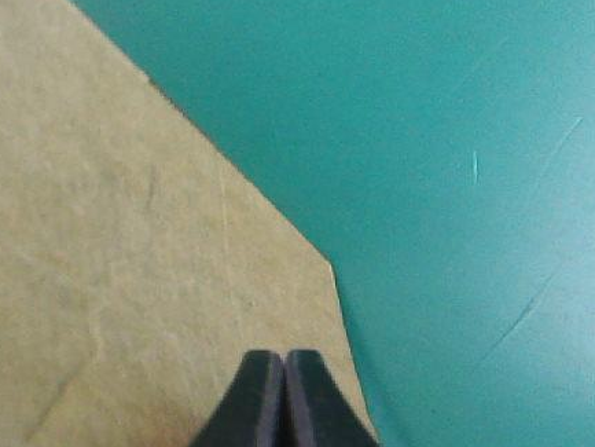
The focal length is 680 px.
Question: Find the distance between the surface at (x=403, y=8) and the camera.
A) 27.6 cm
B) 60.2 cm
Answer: A)

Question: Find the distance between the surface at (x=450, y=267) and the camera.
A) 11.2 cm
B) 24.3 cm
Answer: B)

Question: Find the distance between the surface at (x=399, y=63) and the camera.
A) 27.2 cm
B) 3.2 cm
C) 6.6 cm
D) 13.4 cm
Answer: A)

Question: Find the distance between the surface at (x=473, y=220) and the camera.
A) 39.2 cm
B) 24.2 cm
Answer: B)

